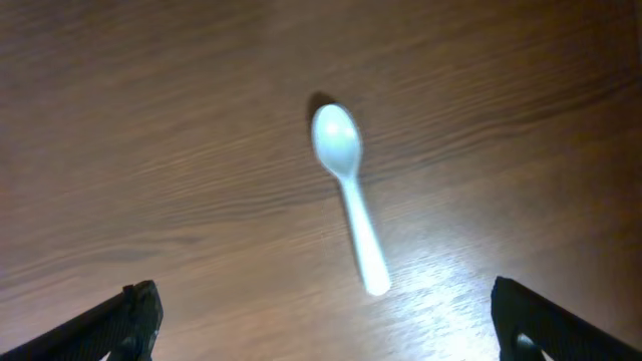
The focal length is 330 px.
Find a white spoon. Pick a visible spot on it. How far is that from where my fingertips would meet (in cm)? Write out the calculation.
Where the fingertips would meet: at (317, 298), depth ≈ 9.5 cm
White spoon: at (335, 133), depth ≈ 24.3 cm
Forward = object depth − fingertip depth = 24.3 − 9.5 = 14.8 cm
Right of the fingertips ≈ 1.3 cm
Down from the fingertips ≈ -6.9 cm
Total distance = √(forward² + right² + down²) = √(14.8² + 1.3² + (-6.9)²) = 16.4 cm
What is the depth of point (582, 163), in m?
0.261
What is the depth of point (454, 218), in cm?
26.7
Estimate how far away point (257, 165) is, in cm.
25.5
